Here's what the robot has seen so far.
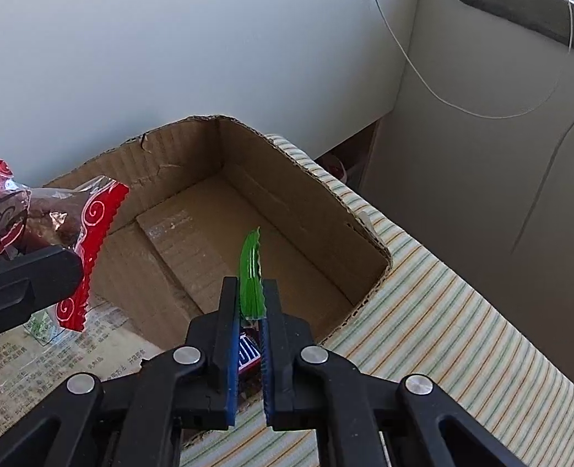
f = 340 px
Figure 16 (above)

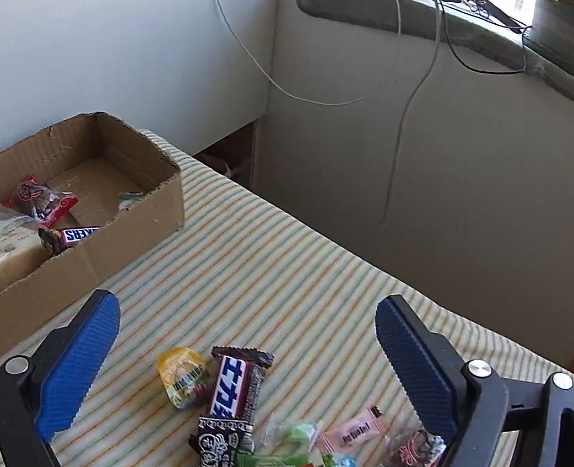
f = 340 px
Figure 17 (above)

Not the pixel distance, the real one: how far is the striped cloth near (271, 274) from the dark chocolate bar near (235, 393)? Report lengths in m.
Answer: About 0.111 m.
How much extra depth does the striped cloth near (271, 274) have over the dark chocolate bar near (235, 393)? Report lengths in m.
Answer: About 0.087 m.
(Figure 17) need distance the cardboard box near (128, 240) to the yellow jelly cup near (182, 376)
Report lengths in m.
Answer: About 0.115 m.
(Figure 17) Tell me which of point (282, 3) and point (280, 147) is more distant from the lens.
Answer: Point (280, 147).
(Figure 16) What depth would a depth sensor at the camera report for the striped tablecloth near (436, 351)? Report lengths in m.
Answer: About 0.196 m.
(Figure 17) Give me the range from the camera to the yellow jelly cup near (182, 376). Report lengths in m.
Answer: About 0.195 m.
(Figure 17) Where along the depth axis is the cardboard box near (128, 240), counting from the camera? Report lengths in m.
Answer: About 0.245 m.
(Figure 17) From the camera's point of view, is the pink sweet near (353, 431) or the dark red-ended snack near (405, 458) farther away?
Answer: The pink sweet.
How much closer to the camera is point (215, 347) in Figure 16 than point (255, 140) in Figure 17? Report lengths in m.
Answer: 0.690 m.
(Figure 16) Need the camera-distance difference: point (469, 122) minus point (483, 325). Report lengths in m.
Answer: About 0.264 m.
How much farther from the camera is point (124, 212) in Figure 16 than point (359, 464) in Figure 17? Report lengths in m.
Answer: 0.039 m.
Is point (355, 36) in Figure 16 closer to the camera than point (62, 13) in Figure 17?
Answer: No.
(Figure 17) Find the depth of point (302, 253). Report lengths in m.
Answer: About 0.301 m.
